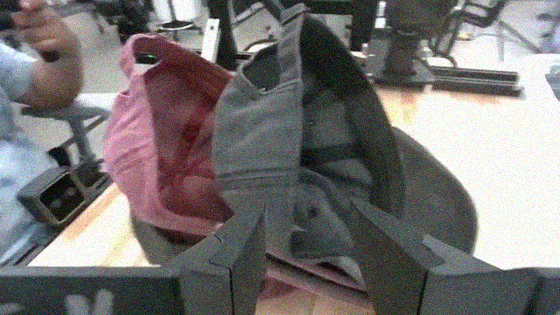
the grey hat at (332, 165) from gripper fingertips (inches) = 6.7
